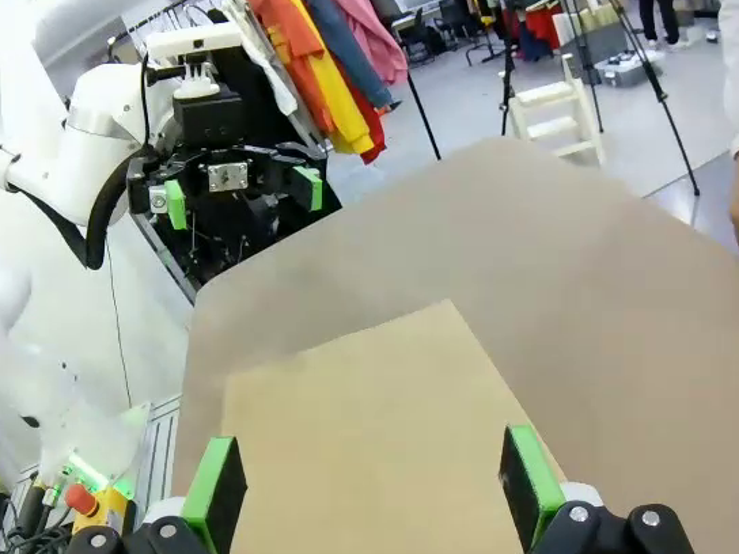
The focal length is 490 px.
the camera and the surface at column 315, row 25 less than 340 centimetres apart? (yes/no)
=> Yes
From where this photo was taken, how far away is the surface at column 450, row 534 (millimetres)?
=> ~203 millimetres
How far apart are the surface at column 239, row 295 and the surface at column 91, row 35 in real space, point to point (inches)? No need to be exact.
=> ~239 inches
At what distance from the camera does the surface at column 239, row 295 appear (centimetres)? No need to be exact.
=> ~67 centimetres
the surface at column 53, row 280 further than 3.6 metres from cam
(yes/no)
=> No
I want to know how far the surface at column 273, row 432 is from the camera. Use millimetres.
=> ~297 millimetres
